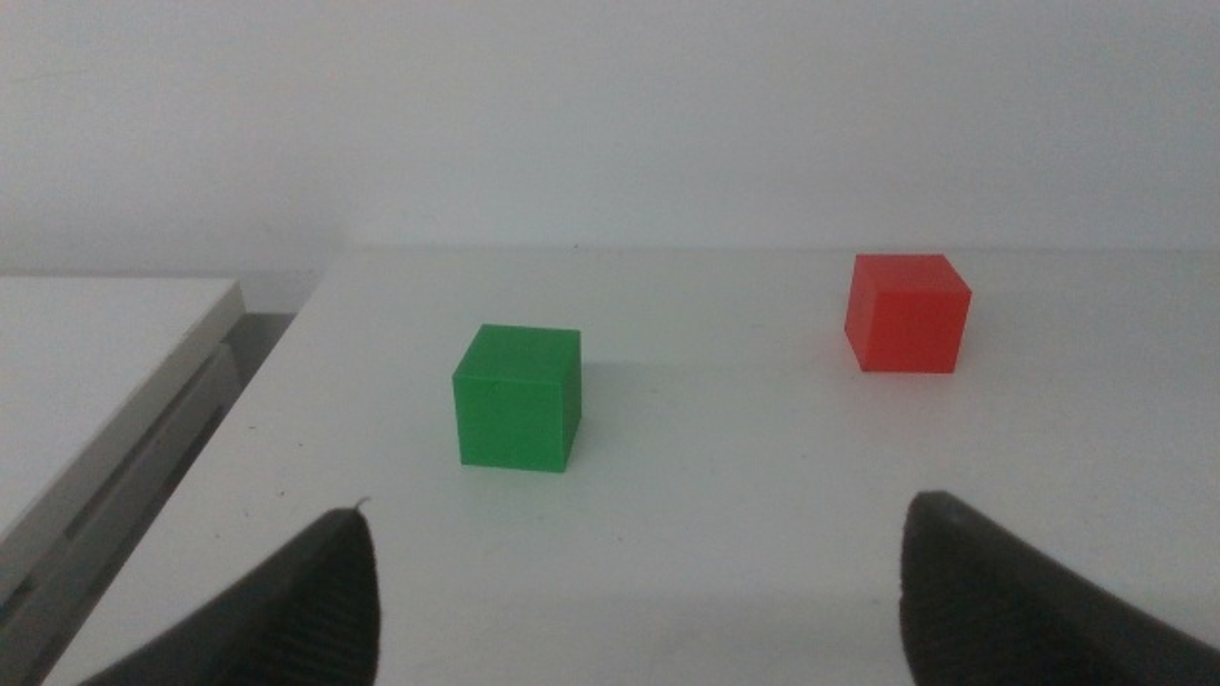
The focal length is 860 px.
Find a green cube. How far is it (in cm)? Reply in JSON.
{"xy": [519, 370], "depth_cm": 38.7}
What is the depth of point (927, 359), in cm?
47.7
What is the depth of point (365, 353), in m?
0.50
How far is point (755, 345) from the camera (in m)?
0.51
